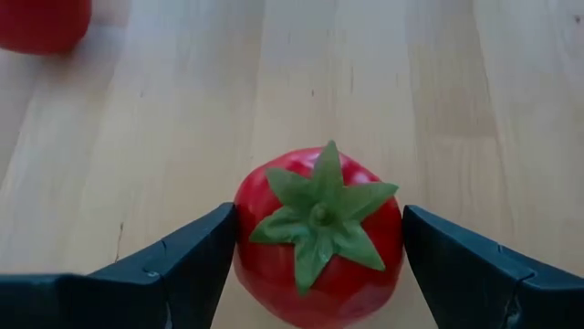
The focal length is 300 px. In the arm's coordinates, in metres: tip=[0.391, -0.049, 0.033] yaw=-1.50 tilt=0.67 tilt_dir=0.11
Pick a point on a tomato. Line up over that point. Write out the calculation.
Tomato: at (318, 239)
Spot straight below the gripper: (321, 219)
Gap right in the image ~ -0.002 m
Gap up in the image ~ -0.009 m
Image right, in the arm's axes = (cos(yaw), sin(yaw)) = (cos(-1.50), sin(-1.50)) = (0.071, -0.997)
Image up, in the arm's axes = (-sin(yaw), cos(yaw)) = (0.997, 0.071)
Move = gap right * image right + gap up * image up = -0.002 * (0.071, -0.997) + (-0.009) * (0.997, 0.071) = (-0.009, 0.001) m
Goal = tip + move = (0.391, -0.049) + (-0.009, 0.001) = (0.382, -0.048) m
Distance to move = sqrt((-0.009)**2 + 0.001**2) = 0.009 m
Lined up before moving (within 0.02 m)? 0.009 < 0.02, so yes
